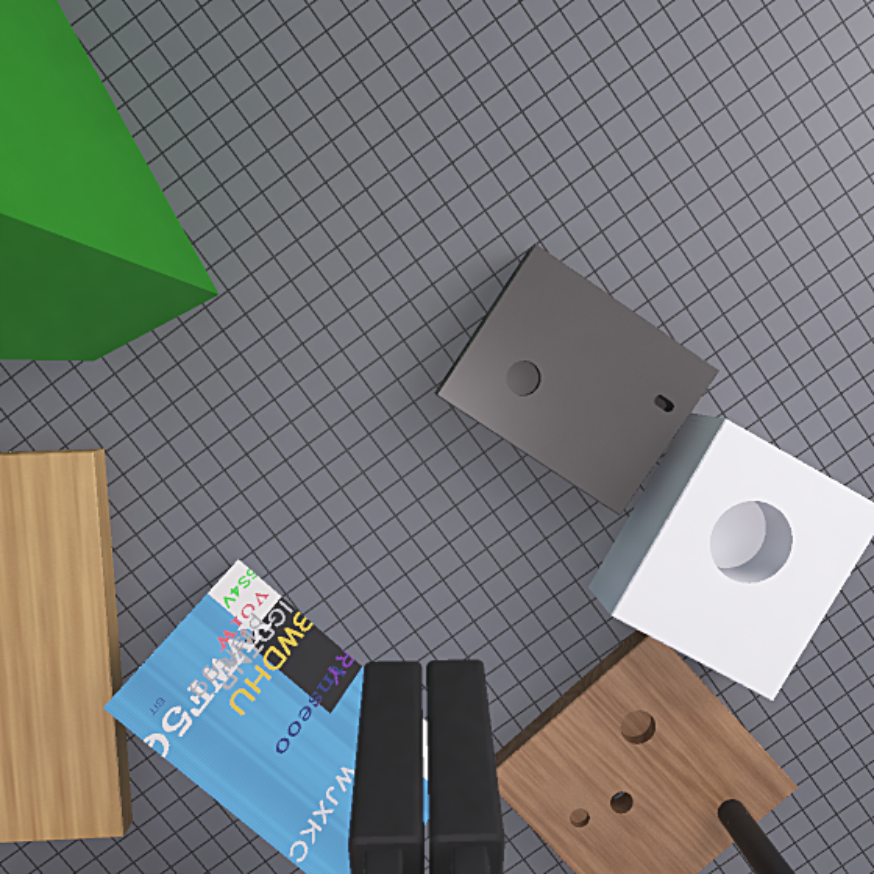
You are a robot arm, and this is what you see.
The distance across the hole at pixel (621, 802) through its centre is 0.9 cm.
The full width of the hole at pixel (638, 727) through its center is 1.4 cm.
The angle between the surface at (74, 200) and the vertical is 0°.
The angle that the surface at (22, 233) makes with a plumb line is 0°.
